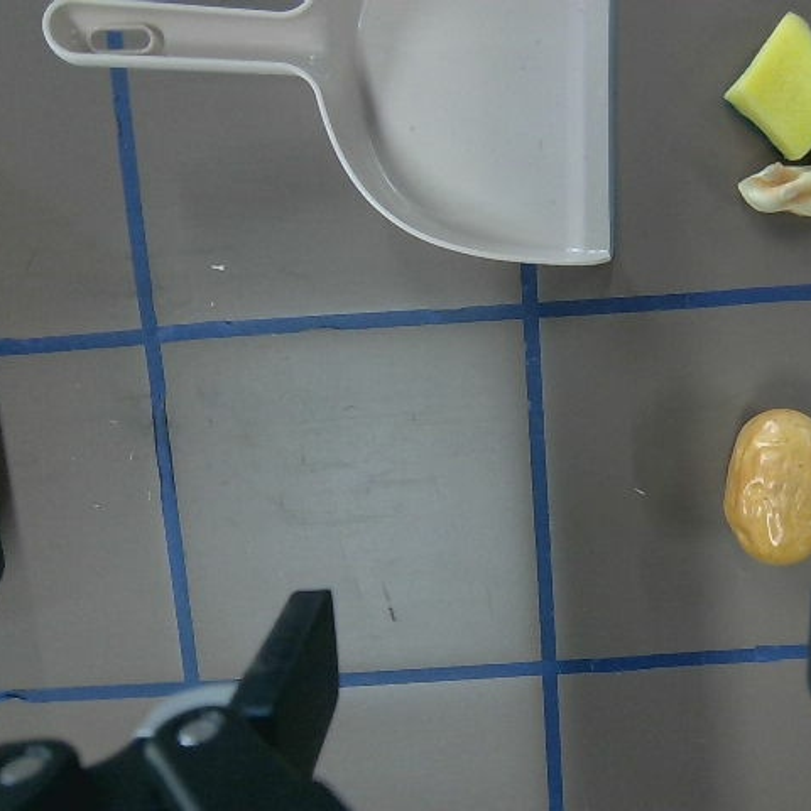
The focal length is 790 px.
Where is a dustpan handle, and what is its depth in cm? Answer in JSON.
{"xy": [166, 34], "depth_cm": 40.0}
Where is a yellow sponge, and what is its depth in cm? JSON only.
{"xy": [784, 93], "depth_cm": 45.0}
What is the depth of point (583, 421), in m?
0.505
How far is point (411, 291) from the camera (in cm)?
49.3
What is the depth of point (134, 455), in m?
0.507
